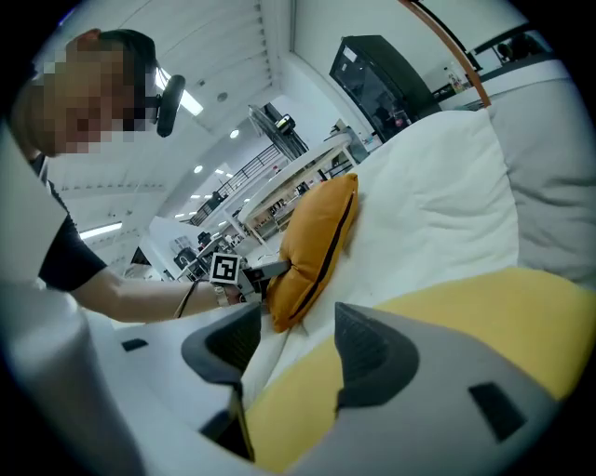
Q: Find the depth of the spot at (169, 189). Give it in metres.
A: 2.782m.
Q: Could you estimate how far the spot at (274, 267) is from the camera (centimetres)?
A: 30.4cm.
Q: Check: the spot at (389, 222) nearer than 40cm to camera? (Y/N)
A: Y.
